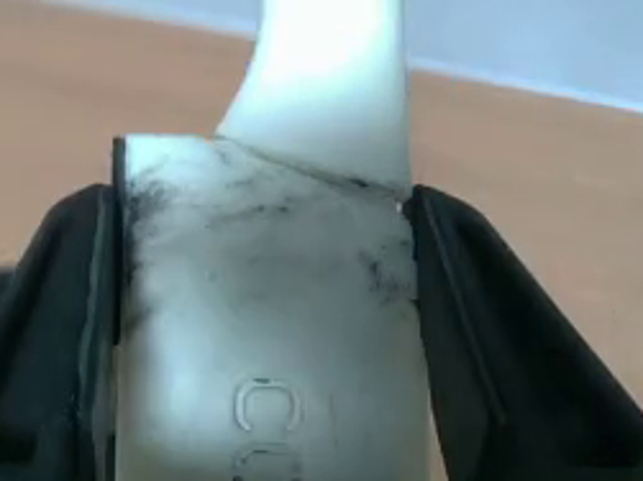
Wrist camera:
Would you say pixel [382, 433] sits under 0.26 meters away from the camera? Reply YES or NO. YES
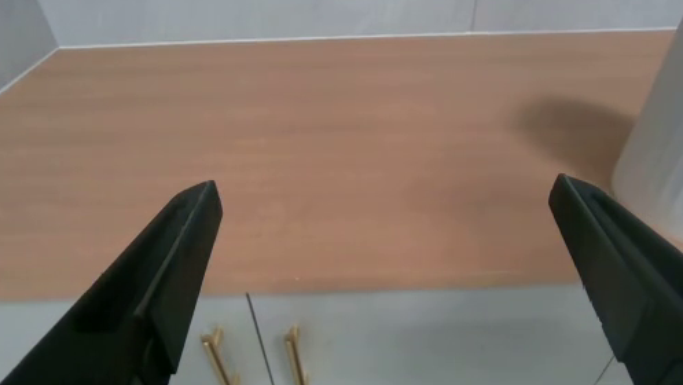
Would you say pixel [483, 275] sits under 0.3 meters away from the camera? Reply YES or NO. NO
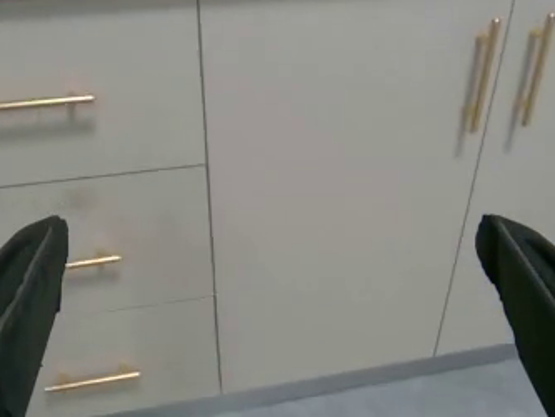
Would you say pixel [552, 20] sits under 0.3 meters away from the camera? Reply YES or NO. NO
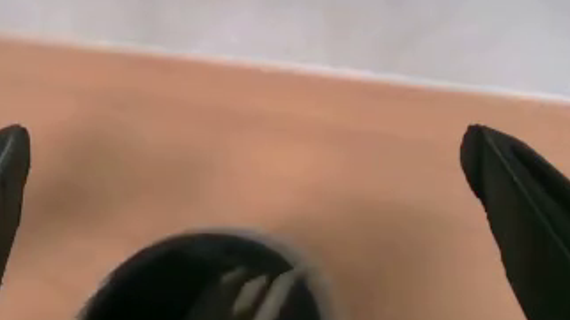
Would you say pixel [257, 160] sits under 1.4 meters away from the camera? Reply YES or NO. YES
